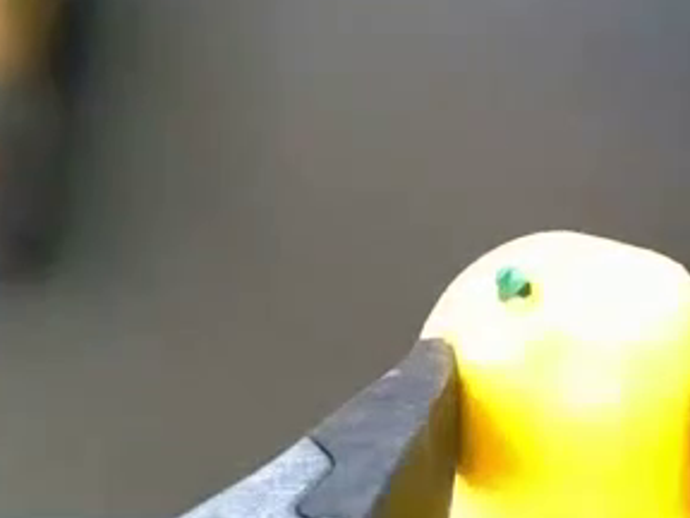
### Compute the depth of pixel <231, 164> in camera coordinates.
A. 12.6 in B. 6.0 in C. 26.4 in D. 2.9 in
A

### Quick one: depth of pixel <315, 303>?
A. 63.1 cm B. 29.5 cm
B

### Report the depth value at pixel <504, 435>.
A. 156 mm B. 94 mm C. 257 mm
B

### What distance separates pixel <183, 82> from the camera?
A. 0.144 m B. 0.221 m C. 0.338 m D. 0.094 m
C

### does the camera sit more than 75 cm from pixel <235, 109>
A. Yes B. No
B

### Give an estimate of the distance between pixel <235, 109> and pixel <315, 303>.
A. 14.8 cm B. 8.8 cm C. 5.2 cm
B

